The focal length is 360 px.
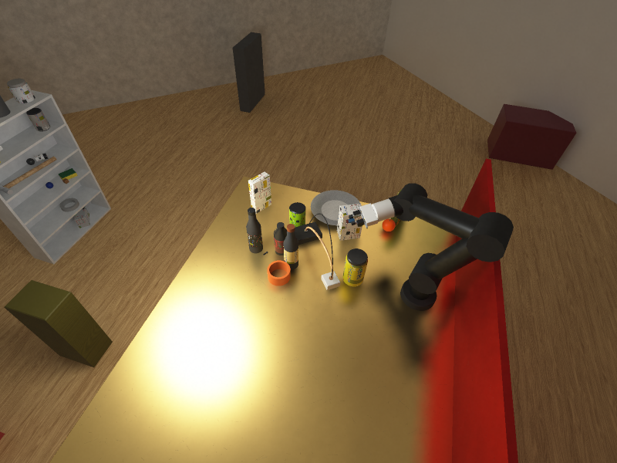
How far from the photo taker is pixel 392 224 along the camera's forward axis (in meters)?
1.617

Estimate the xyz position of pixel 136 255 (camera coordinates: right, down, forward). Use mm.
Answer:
(-1139, 155, 2350)

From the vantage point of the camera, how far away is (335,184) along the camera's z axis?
9.523 feet

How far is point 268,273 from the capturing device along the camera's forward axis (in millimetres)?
1413

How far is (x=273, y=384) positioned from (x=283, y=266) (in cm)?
46.8

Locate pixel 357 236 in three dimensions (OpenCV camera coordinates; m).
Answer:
(0.221, 0.023, 1.607)

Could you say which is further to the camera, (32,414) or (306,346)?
(32,414)

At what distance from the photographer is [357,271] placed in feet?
4.449

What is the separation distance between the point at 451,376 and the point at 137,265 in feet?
6.367

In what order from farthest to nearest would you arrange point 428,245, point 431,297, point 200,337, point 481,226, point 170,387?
point 428,245 → point 431,297 → point 200,337 → point 170,387 → point 481,226

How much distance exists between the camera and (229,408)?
3.663 ft

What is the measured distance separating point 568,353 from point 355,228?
146.8 cm

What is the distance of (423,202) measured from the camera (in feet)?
4.135

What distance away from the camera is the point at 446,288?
1.444m

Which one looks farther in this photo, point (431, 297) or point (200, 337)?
point (431, 297)

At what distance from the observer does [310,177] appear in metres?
2.948

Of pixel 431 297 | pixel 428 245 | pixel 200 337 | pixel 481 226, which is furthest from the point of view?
pixel 428 245

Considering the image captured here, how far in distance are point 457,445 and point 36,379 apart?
1.965 metres

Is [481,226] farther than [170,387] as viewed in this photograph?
No

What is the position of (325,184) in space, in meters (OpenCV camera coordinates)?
(0.141, -0.379, 2.893)

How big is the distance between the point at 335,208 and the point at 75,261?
1755 millimetres

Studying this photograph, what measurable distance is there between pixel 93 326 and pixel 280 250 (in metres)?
1.056

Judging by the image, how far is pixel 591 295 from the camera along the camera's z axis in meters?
2.229
